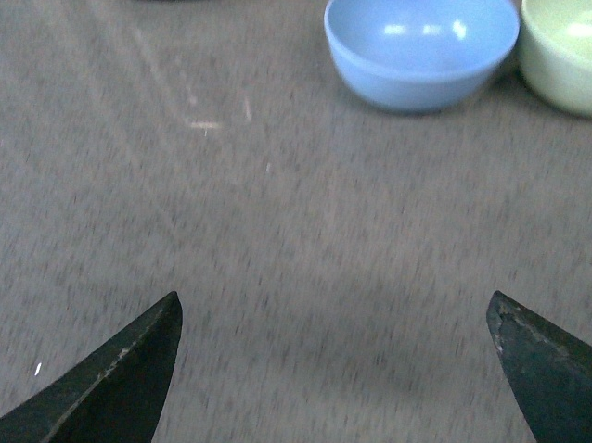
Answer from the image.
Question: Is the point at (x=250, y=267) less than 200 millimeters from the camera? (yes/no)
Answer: no

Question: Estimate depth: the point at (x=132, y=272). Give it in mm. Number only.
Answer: 243

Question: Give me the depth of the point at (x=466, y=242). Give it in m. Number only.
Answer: 0.243

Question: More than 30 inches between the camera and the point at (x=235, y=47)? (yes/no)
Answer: no

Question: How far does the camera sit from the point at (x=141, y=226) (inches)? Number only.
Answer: 10.3

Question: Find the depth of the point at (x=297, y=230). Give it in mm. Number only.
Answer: 254

